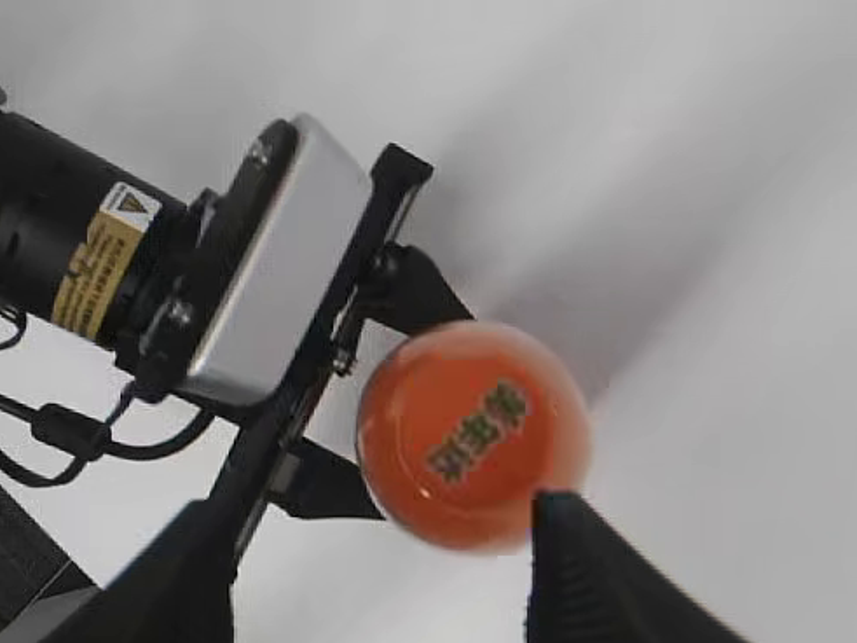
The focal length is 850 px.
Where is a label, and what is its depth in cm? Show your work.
Position in the image: (96, 268)
Edge pixels: (68, 328), (137, 189)
Size in pixels = sqrt((137 - 68)^2 + (328 - 189)^2) = 155 px
Real size ≈ 4.9 cm
Depth = focal length * real size / size in pixels = 850 * 4.9 / 155 = 26.9 cm
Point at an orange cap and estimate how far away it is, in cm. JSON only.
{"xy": [473, 416], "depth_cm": 16.0}
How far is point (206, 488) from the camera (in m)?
0.41
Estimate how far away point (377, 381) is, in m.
0.22
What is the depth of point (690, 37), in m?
0.40
